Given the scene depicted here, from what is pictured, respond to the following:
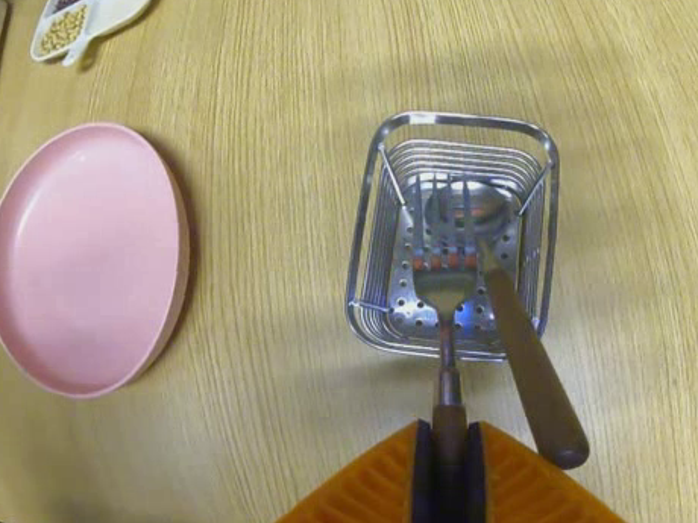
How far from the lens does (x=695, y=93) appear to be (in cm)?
25.3

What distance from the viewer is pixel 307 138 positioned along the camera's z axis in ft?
1.03

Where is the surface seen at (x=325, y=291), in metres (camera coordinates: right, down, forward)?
(-0.014, 0.021, 0.295)

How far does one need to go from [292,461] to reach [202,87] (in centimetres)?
30.4

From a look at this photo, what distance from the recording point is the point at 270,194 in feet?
1.03

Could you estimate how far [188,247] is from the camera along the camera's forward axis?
305 mm

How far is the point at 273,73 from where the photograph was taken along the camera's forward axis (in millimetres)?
332

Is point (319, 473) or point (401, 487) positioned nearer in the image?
point (401, 487)

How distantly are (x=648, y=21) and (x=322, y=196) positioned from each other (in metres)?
0.27

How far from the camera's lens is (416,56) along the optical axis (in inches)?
12.11

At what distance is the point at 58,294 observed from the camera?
33.8cm

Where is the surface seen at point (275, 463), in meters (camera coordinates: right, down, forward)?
(-0.051, 0.143, 0.286)

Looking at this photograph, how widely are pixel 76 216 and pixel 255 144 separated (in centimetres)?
15.9

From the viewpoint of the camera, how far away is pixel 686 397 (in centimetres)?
23.4

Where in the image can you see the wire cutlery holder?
[380,249]

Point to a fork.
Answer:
(443, 310)

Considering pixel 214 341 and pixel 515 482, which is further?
pixel 214 341

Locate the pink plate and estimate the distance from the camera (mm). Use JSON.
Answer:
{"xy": [87, 258], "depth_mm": 336}

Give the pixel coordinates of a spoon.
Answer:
[516,332]

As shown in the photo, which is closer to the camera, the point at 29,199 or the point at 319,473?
the point at 319,473

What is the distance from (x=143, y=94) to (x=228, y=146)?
11.1cm
